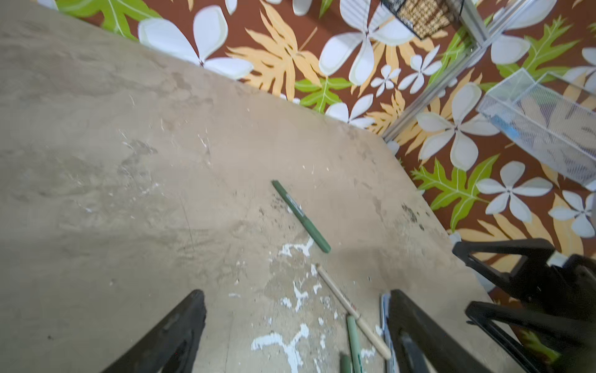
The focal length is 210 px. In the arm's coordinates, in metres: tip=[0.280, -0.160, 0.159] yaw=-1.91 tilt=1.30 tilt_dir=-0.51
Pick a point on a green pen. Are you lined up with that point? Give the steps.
Green pen: pixel (299, 213)
Spot straight below the gripper: (207, 357)
Error right in the picture ~ 0.091 m
Error up in the picture ~ 0.176 m
Picture right, in the arm's axes = (cos(yaw), sin(yaw)) = (cos(-1.91), sin(-1.91)) = (-0.333, -0.943)
Picture up, in the arm's axes = (-sin(yaw), cos(yaw)) = (0.943, -0.333)
Move = error right * picture right + error up * picture up = 0.091 * (-0.333, -0.943) + 0.176 * (0.943, -0.333) = (0.136, -0.144) m
Goal = tip + move = (0.280, -0.160) + (0.136, -0.144) = (0.416, -0.304) m
Distance to move = sqrt(0.136**2 + (-0.144)**2) = 0.198 m
Lined up (within 0.02 m)? 0.198 >= 0.02, so no
